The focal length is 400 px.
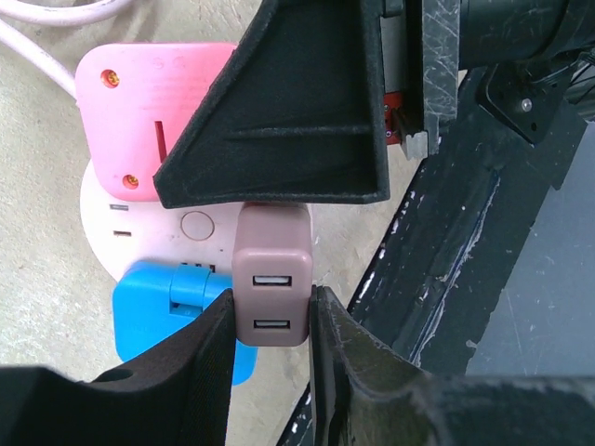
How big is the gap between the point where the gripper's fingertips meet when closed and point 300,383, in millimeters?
133

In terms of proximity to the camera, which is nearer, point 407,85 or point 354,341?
point 354,341

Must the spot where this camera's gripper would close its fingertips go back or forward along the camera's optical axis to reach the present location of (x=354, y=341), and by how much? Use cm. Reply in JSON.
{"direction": "back", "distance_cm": 4.9}

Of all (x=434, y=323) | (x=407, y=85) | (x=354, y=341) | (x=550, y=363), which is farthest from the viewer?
(x=550, y=363)

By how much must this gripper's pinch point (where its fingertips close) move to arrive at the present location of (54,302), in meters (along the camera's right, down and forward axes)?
(-0.116, 0.015, 0.053)

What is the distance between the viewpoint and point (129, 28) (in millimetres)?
207

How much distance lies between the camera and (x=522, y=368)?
1.049ft

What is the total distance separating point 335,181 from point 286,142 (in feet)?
0.07

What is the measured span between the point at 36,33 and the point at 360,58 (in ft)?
0.57

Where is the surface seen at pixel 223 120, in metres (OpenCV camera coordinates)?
(-0.023, -0.032, 0.124)

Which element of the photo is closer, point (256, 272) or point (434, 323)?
point (256, 272)

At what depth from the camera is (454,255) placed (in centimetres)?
29.0

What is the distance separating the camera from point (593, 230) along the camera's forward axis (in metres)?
0.34

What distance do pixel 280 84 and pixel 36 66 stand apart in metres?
0.15

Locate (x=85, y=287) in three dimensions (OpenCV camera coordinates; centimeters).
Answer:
(-11.0, 3.3, 20.6)

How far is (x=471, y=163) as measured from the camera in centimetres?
29.3

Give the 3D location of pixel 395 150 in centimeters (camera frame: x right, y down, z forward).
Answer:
(6.7, -4.9, 27.2)

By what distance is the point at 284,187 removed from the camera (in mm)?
133

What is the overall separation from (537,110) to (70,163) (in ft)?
1.06

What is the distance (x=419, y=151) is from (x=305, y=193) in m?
0.04

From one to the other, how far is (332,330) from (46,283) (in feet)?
0.54

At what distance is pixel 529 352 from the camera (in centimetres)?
32.2

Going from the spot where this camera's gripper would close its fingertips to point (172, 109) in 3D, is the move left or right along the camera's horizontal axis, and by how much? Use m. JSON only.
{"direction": "left", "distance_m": 0.036}

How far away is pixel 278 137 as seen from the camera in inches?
4.90

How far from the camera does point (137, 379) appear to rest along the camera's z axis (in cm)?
7.0

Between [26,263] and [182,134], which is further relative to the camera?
[26,263]

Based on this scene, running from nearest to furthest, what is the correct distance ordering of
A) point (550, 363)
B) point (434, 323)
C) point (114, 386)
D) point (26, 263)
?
point (114, 386) < point (26, 263) < point (434, 323) < point (550, 363)
